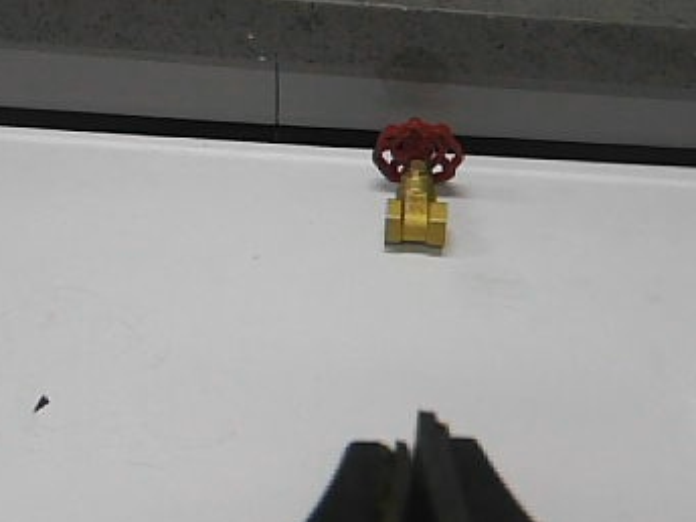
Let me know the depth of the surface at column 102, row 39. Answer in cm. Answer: 58.9 cm
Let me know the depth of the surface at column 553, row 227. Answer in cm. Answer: 56.9 cm
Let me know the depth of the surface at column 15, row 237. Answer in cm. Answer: 54.1 cm
